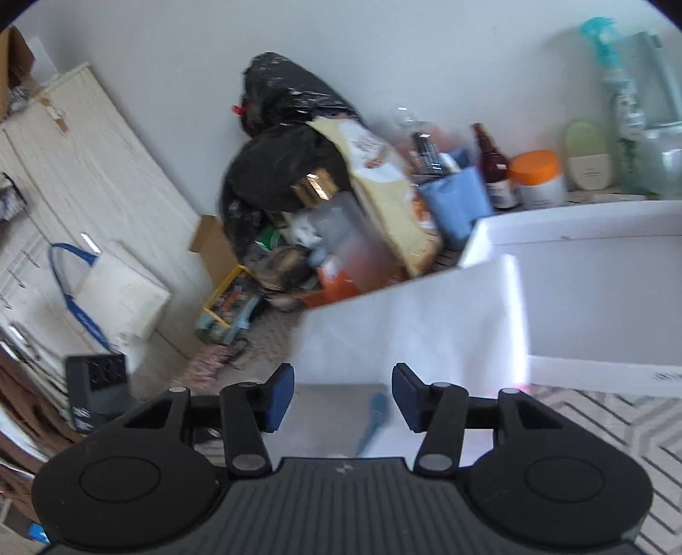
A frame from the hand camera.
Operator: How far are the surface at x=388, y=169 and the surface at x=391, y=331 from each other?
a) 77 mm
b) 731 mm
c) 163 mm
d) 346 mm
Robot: c
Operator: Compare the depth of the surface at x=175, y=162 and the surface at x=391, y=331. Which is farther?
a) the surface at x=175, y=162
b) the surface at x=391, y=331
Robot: a
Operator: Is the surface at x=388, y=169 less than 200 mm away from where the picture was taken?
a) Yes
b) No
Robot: b
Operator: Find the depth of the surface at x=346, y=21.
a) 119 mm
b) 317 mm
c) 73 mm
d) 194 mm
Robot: b
